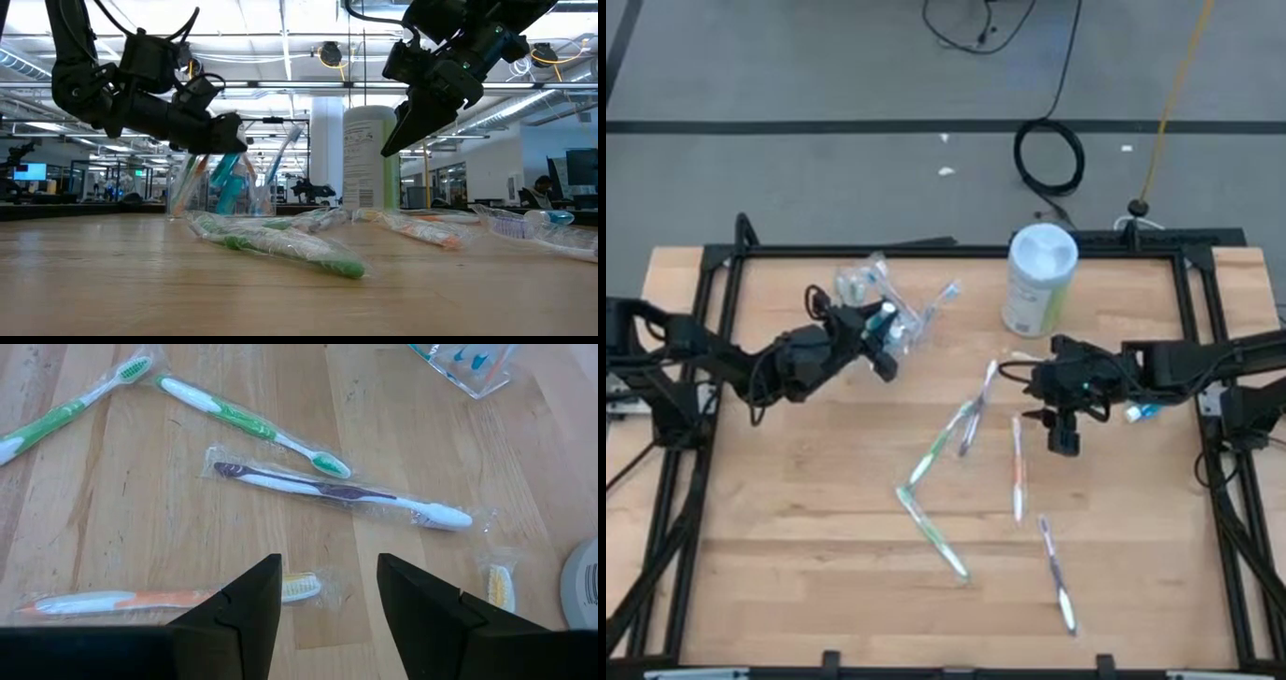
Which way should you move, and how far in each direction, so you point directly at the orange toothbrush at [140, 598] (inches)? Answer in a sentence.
Depth aside, aligning with the orange toothbrush at [140, 598] needs a move of 4.4 inches left and 2.4 inches down.
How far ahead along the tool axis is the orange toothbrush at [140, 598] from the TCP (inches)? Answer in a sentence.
The approach-axis offset between the TCP and the orange toothbrush at [140, 598] is 2.4 inches.
